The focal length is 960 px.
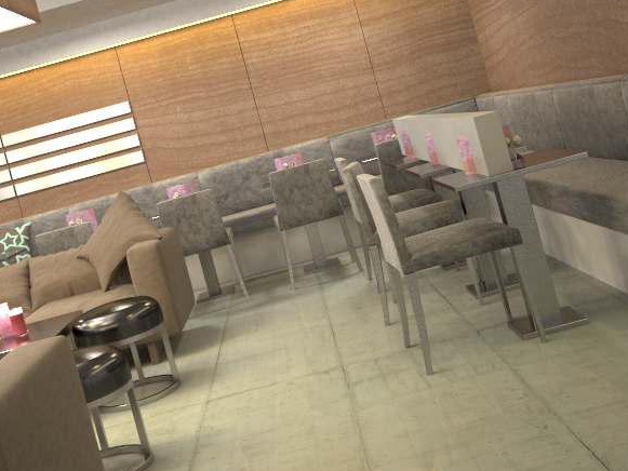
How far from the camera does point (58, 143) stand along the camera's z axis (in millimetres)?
7464

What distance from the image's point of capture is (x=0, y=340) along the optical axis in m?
4.39

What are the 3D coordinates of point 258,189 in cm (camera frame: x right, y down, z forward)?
(-43, -36, 741)

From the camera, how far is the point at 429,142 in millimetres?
4745

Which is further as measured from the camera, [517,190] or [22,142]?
[22,142]

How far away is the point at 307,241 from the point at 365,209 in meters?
2.64

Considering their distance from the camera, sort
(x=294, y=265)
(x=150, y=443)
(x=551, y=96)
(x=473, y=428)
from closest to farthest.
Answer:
(x=473, y=428) → (x=150, y=443) → (x=551, y=96) → (x=294, y=265)

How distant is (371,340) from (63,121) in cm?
402

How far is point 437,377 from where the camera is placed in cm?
363

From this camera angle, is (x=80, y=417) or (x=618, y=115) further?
(x=618, y=115)

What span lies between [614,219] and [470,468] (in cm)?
137

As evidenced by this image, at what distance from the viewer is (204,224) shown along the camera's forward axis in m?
6.13

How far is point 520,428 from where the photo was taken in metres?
2.95

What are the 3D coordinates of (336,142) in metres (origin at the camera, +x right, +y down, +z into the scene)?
(0.18, -0.72, 7.39)

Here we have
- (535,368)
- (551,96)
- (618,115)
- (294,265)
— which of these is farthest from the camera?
(294,265)

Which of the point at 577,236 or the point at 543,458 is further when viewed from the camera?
the point at 577,236

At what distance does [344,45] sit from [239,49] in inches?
32.7

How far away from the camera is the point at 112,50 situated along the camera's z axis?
741 centimetres

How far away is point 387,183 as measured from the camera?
20.2 feet

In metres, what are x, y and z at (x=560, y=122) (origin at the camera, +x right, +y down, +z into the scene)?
(1.37, -0.63, 5.39)

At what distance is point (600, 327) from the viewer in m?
3.72

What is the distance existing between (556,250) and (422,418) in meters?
2.07

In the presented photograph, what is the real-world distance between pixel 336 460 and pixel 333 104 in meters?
4.79
